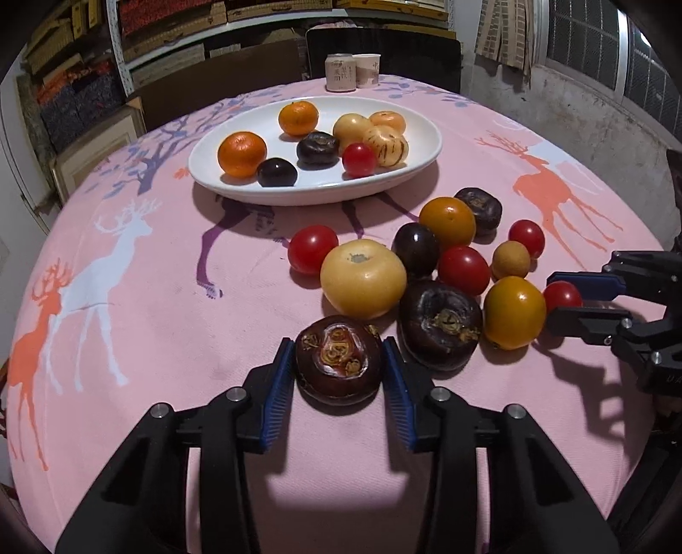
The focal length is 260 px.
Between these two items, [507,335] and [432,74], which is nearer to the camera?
[507,335]

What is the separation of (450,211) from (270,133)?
25.5 cm

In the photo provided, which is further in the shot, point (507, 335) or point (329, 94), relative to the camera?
point (329, 94)

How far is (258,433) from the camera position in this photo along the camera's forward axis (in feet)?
0.210

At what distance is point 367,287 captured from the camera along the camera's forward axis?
0.391 ft

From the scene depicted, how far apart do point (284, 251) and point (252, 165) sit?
95mm

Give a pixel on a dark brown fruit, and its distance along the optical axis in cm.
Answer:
(338, 360), 10.6 cm

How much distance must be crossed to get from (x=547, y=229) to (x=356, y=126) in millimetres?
200

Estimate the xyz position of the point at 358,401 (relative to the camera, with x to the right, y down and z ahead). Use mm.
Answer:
(9, 52, 105)

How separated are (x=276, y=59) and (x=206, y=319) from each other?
139.7 centimetres

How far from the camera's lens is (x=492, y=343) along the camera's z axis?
11.5 cm

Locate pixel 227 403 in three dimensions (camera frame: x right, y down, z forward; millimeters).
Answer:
(-35, 39, 72)

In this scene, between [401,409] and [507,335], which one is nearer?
[401,409]

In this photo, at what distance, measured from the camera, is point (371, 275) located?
12.0 cm

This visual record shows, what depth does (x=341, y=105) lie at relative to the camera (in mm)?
306

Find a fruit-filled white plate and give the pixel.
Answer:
[239,188]

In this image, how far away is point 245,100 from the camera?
0.463 meters

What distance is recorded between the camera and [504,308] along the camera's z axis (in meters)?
0.106

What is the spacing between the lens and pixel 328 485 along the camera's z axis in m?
0.088
